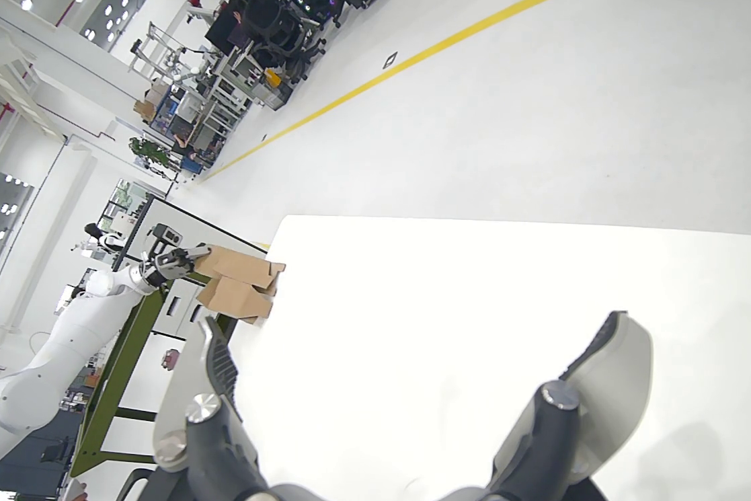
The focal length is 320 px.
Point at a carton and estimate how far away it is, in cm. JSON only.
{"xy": [239, 288], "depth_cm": 70.2}
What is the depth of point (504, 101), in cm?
132.5
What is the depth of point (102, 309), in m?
0.665
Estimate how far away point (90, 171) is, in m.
5.056
